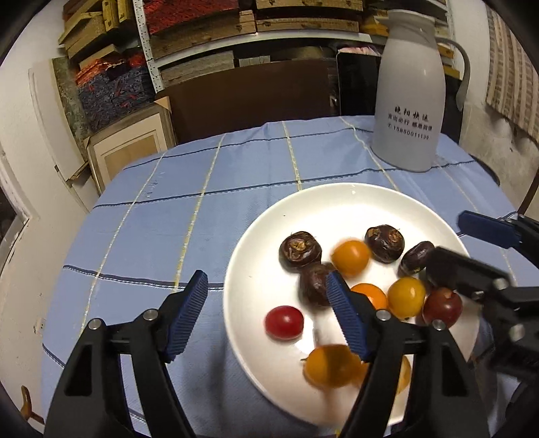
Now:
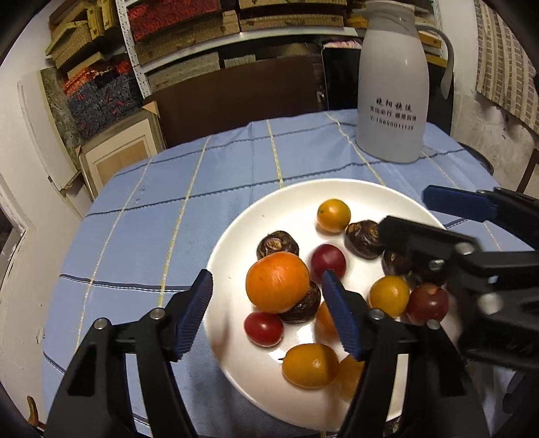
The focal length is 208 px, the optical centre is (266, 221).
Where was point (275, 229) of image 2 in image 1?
[297, 229]
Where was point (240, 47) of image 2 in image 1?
[255, 47]
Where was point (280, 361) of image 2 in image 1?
[303, 361]
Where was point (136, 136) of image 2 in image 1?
[147, 130]
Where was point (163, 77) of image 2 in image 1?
[177, 72]
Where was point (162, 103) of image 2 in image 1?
[175, 99]
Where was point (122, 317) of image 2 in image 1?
[130, 313]
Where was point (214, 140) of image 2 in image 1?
[230, 138]
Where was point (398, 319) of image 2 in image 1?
[413, 320]
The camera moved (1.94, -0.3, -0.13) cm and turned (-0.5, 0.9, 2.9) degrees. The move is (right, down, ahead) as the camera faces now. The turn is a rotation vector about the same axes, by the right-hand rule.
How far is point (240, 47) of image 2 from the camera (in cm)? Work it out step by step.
In image 1: (255, 47)
Lens distortion: too large to triangulate
Depth by eye ≈ 76.7 cm
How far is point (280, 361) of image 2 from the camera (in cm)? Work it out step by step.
In image 1: (303, 361)
Lens distortion: too large to triangulate
Depth by eye ≈ 14.1 cm
